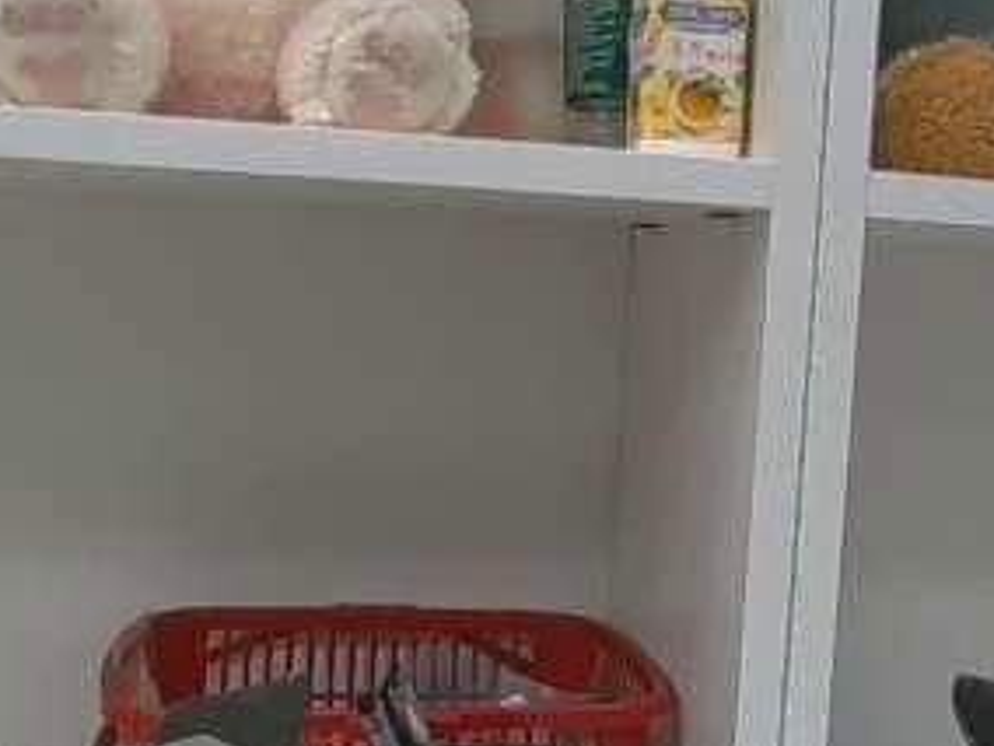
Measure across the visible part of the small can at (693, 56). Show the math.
Real span ≈ 4.6 cm
Edge pixels: (636, 55), (751, 58)
Span in pixels = √((751 - 636)² + (58 - 55)²) = 115 px
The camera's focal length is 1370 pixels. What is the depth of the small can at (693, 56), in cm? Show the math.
Depth = focal length × real span / span in pixels = 1370 × 4.6 / 115 = 54.8 cm
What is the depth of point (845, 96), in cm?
52.0
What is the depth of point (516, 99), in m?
0.676
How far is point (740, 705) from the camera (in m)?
0.535
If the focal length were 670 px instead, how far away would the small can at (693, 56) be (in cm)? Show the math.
Depth = focal length × real span / span in pixels = 670 × 4.6 / 115 = 26.8 cm
